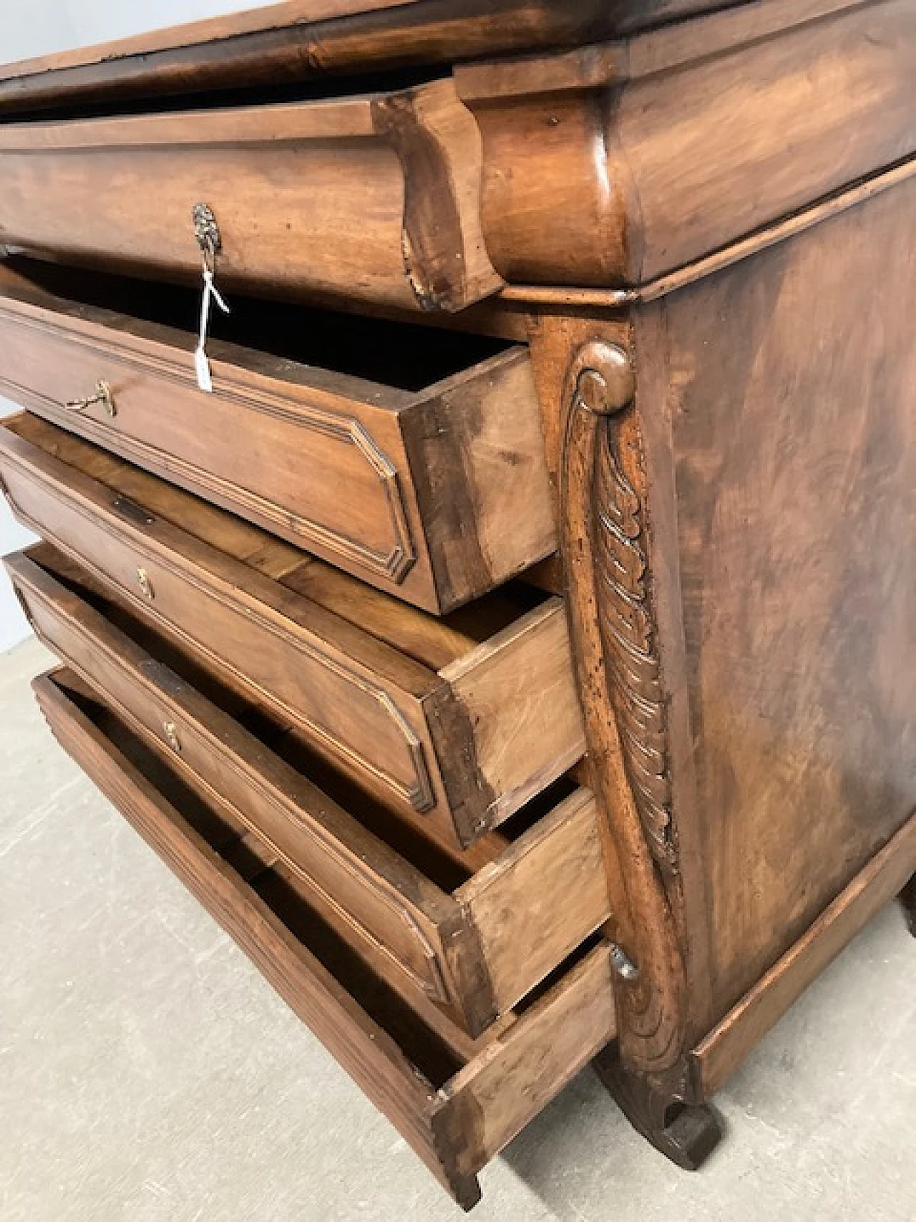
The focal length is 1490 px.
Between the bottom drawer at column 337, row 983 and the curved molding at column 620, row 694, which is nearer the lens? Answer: The curved molding.
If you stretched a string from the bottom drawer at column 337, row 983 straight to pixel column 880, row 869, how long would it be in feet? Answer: 1.9 ft.
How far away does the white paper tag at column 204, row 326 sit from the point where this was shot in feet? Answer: 4.0 ft.
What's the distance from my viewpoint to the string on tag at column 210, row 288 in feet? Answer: 4.0 ft.
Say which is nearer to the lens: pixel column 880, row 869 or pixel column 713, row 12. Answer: Pixel column 713, row 12.
